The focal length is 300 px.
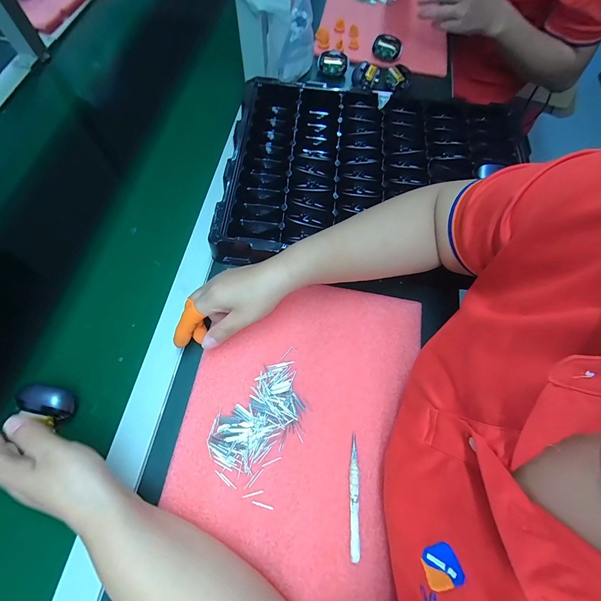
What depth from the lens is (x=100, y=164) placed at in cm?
79.8

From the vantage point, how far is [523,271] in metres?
0.234

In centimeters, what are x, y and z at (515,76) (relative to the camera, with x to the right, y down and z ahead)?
(48.2, -50.3, 68.2)

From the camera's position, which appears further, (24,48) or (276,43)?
(24,48)

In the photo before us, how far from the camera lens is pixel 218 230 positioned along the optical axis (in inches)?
15.62

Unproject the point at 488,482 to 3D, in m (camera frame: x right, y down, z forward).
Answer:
(0.118, 0.114, 0.191)

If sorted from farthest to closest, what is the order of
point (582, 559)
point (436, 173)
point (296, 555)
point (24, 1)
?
point (24, 1) > point (436, 173) > point (296, 555) > point (582, 559)

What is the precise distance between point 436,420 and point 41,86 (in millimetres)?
898

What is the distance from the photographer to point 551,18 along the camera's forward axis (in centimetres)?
57.1

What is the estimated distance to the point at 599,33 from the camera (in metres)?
0.573

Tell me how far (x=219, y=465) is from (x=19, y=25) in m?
0.808

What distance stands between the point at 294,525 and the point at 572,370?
28.1cm

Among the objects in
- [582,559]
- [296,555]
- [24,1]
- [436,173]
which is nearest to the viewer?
[582,559]

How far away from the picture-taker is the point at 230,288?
1.055 feet

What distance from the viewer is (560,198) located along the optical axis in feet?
0.677

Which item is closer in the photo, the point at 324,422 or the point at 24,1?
the point at 324,422

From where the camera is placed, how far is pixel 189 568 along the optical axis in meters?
0.253

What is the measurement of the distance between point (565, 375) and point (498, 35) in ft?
2.439

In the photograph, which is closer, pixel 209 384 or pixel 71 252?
pixel 209 384

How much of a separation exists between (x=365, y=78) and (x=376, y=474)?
65.0 cm

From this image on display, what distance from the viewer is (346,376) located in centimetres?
36.8

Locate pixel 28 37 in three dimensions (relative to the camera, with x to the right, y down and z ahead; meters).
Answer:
(-0.496, -0.478, 0.554)

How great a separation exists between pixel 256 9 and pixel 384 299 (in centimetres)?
47.0
